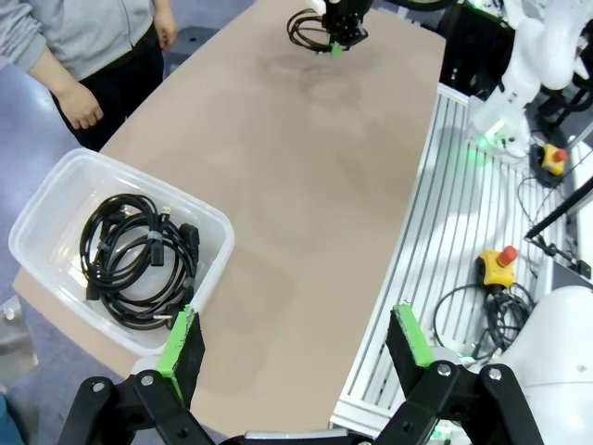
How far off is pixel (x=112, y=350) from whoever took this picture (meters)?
0.443 m
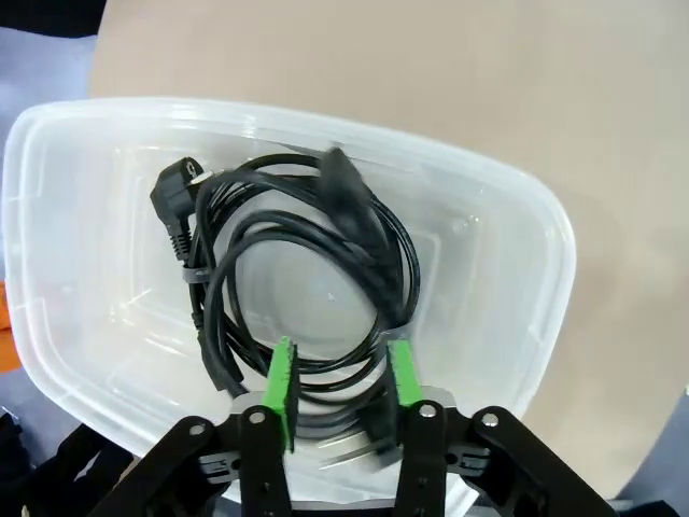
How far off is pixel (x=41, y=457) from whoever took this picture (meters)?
2.003 m
